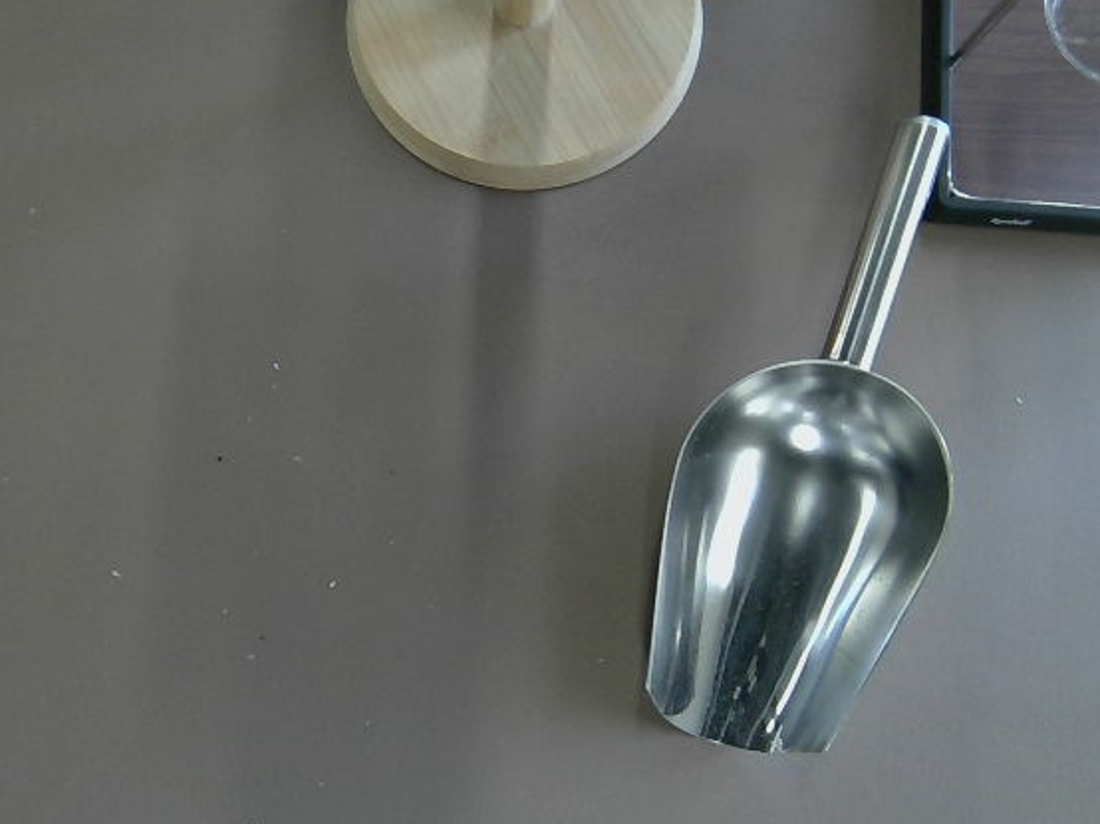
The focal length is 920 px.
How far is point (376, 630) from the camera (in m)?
0.359
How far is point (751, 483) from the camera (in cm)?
34.3
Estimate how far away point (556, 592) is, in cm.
36.1
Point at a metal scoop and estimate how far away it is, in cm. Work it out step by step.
Pixel: (811, 483)
Edges: (727, 743), (935, 120)
Size in the image = sqrt((935 - 727)^2 + (743 - 120)^2) = 657 px
Physical size ≈ 23.7 cm
Depth = focal length * physical size / size in the image = 920 * 23.7 / 657 = 33.2 cm
